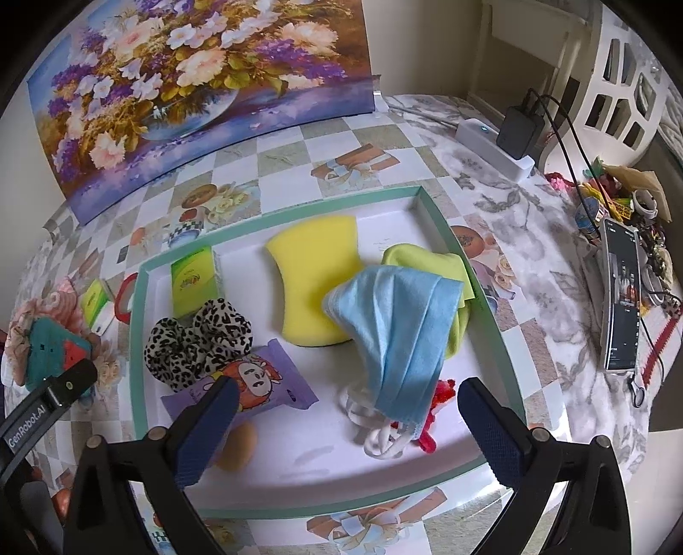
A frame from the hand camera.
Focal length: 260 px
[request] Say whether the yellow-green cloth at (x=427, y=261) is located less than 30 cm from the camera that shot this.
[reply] Yes.
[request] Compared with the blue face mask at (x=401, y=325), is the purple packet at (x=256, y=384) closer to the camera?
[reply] No.
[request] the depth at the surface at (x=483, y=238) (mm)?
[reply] 231 mm.
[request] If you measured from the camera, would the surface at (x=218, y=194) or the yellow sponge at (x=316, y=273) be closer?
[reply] The yellow sponge at (x=316, y=273).
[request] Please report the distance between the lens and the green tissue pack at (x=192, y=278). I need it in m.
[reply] 0.199 m.
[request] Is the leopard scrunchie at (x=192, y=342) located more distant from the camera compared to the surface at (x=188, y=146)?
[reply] No.
